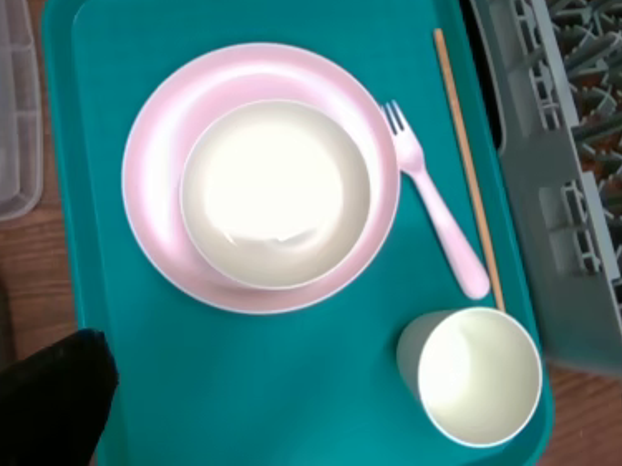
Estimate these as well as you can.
Compared with the fingertips, the cup located at column 466, row 355 sits off to the side by 2.6in to the right.
The side of the gripper that the fork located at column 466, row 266 is on is the right.
Measured at the fingertips, my distance to the stick is 14.5in.
Ignoring sideways offset, the plate located at column 249, row 73 is ahead of the fingertips along the approach axis by 12.1in.
The horizontal offset in the image from the tool tip to the plate located at column 249, row 73 is 3.4in to the left.
